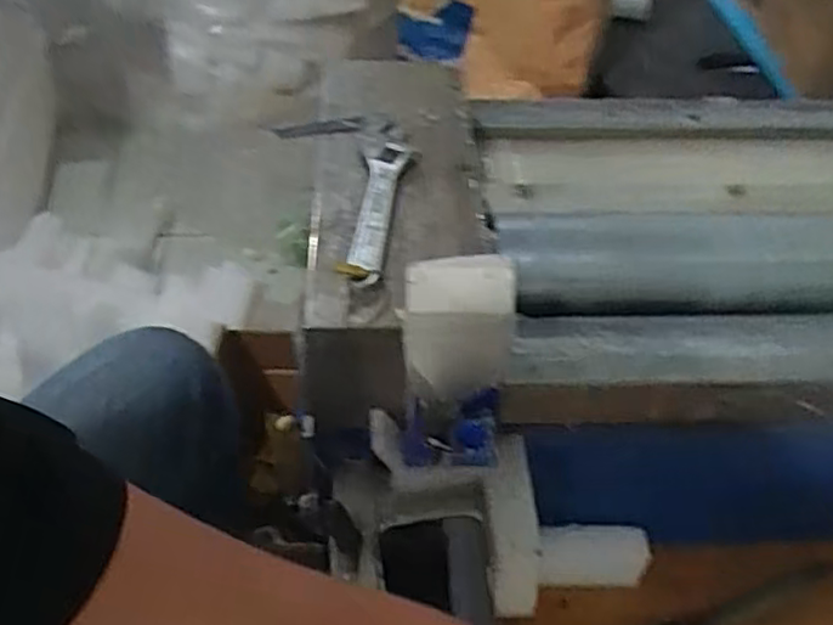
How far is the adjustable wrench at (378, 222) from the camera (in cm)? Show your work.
Edge pixels: (395, 141), (357, 284)
Real size across the line of sight ≈ 10.9 cm
Size in pixels = √((395 − 357)² + (284 − 141)²) = 148 px
Focal length ≈ 800 px
Distance from the camera = focal length × real size / size in pixels = 800 × 10.9 / 148 = 58.9 cm
